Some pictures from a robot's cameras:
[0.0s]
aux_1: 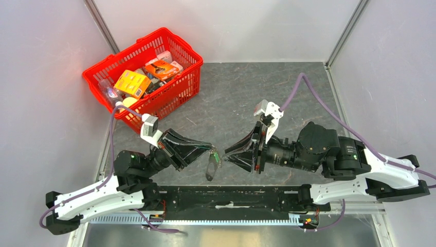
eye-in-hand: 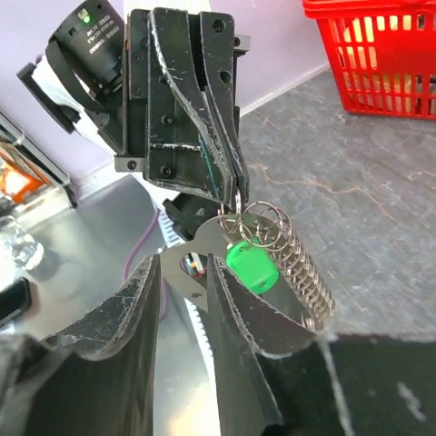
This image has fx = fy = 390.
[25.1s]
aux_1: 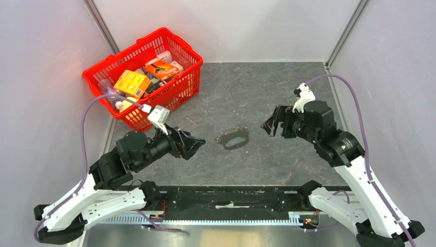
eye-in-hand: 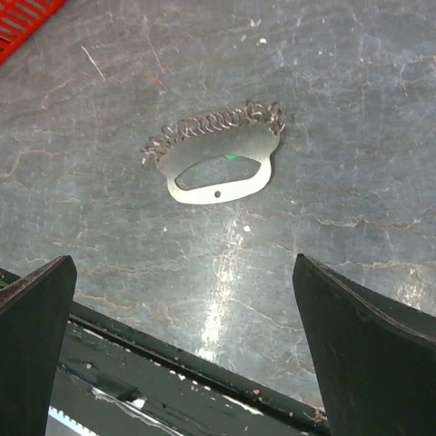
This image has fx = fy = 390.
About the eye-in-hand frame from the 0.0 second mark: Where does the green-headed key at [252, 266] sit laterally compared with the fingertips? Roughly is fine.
32mm to the right

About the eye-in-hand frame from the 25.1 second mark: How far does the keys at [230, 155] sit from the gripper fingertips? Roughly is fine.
Approximately 296mm

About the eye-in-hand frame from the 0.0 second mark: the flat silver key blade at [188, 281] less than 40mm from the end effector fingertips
No

